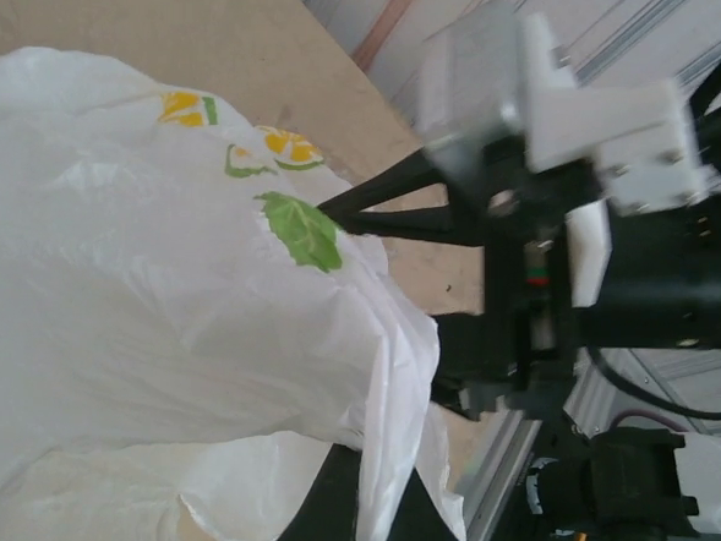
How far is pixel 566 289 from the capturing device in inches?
5.70

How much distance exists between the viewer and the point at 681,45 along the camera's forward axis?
489 millimetres

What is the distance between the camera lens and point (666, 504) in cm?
35.3

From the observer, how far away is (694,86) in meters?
0.50

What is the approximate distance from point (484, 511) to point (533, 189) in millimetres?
417

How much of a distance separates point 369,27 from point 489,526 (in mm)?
628

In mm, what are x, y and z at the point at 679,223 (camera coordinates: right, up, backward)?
(106, 16, -156)

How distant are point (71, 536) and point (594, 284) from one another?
30.1cm

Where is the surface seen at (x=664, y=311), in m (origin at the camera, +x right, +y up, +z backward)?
(0.098, -0.013, -0.153)

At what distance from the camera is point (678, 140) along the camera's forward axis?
89mm

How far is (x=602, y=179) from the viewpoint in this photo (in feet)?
0.33

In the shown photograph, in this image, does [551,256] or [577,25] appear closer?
[551,256]

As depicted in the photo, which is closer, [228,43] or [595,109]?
[595,109]

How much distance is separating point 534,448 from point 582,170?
1.526 ft

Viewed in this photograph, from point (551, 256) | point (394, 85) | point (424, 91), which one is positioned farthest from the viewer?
point (394, 85)

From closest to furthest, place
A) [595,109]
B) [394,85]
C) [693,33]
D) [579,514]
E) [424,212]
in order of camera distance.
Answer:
[595,109]
[424,212]
[579,514]
[693,33]
[394,85]

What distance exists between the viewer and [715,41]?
473 mm

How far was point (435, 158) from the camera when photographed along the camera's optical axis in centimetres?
12.1

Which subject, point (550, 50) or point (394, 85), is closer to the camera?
point (550, 50)

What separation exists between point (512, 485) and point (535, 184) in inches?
17.33

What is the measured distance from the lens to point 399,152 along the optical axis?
1.958 feet

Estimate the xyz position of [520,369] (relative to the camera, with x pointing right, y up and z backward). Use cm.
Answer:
(5.1, -3.1, -15.1)

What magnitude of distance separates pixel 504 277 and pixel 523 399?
42 mm
